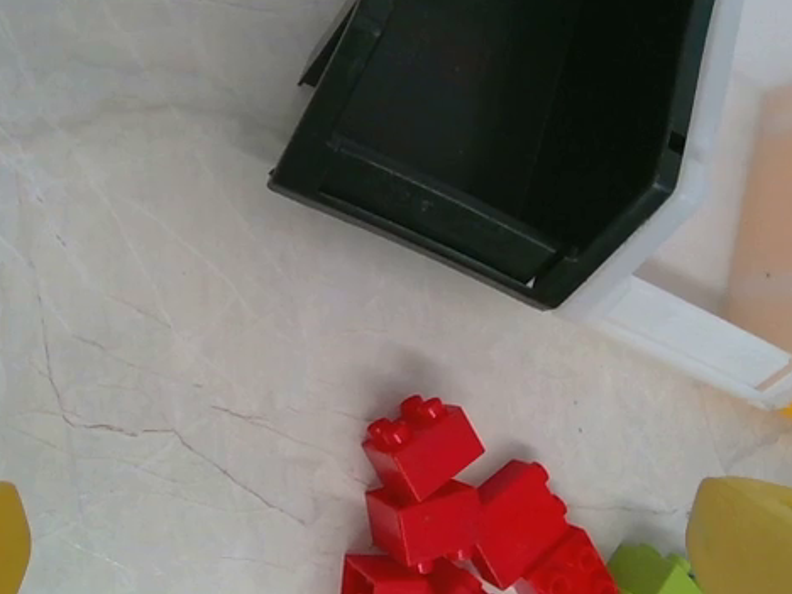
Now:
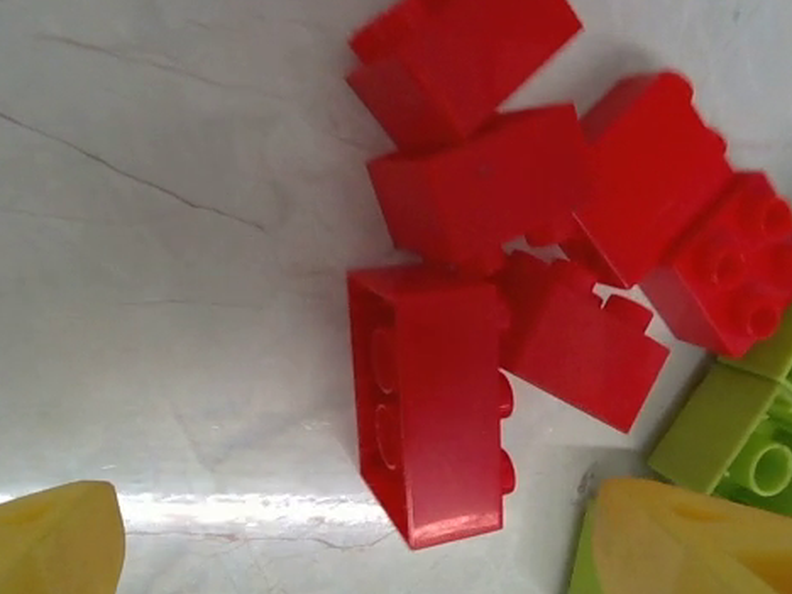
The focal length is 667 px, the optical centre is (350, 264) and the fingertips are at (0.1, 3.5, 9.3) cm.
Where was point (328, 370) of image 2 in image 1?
out of view
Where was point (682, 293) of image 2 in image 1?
out of view
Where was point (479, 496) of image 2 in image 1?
out of view
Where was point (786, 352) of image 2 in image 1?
out of view
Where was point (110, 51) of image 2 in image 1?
[246, 418]
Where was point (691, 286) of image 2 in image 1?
[538, 593]
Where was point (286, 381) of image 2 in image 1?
out of view
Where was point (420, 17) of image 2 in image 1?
[404, 436]
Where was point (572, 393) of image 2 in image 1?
out of view
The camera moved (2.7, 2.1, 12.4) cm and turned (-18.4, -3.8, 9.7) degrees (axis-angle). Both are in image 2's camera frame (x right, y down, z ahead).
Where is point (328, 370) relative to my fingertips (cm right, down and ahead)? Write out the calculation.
Same point in image 1: out of view, so can't triangulate
Depth ≈ 14.5 cm
Right of the camera = (x - centre x) · depth / focal length = (328 - 350) · 14.5 / 667 = -0.5 cm
Down from the camera = (y - centre y) · depth / focal length = (370 - 264) · 14.5 / 667 = 2.3 cm
Offset = (right, down, depth) - fingertips = (-0.5, 2.3, 14.5) - (0.1, 3.5, 9.3) = (-0.6, -1.2, 5.2) cm
Would the fingertips close on that exact spot? no
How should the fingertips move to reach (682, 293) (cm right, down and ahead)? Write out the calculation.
Same point in image 1: out of view, so can't triangulate
Depth ≈ 14.9 cm
Right of the camera = (x - centre x) · depth / focal length = (682 - 350) · 14.9 / 667 = 7.4 cm
Down from the camera = (y - centre y) · depth / focal length = (293 - 264) · 14.9 / 667 = 0.6 cm
Offset = (right, down, depth) - fingertips = (7.4, 0.6, 14.9) - (0.1, 3.5, 9.3) = (7.3, -2.9, 5.6) cm
Would the fingertips close on that exact spot? no
